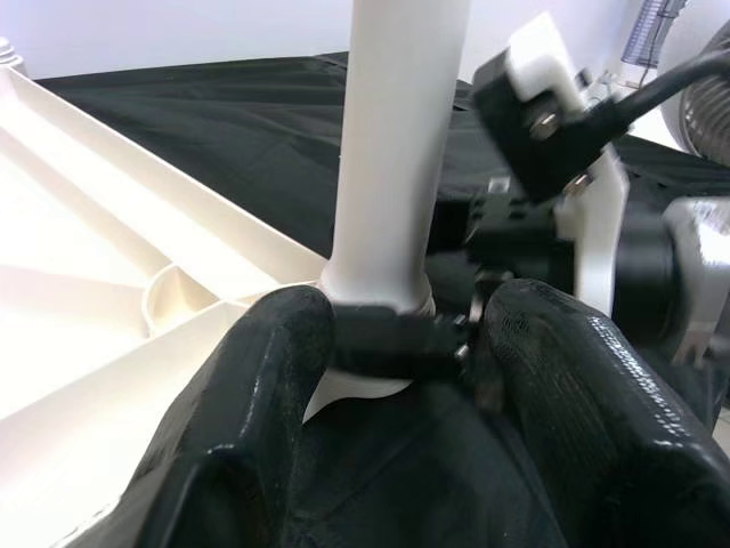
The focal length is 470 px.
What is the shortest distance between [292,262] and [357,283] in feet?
0.158

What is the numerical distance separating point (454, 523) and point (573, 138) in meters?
0.127

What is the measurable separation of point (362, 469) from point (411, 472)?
18 mm

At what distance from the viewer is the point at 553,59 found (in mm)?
112

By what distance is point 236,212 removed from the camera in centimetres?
22.4

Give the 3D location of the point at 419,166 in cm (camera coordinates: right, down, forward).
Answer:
(1.6, -3.4, 14.7)

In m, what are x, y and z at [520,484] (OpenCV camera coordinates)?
(0.056, 0.078, 0.170)

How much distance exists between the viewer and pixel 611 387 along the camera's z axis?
6.0 centimetres

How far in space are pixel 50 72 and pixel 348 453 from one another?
0.475m

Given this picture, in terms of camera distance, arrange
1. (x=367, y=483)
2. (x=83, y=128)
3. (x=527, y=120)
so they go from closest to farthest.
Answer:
(x=527, y=120), (x=367, y=483), (x=83, y=128)

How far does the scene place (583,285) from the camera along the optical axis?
13.8 cm

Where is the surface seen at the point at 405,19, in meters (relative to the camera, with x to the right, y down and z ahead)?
(0.009, -0.066, 0.121)

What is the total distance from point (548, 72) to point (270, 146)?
0.998 ft

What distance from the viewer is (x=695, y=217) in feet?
0.465

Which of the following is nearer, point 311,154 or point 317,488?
point 317,488

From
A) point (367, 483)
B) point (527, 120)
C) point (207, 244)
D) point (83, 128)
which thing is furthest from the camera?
point (83, 128)

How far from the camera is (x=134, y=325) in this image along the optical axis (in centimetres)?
18.8

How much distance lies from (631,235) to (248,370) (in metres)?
0.131

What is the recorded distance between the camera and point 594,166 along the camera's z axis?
0.402 ft

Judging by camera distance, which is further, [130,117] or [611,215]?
[130,117]

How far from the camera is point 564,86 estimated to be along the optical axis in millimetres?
114

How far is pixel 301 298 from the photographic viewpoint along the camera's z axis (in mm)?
90
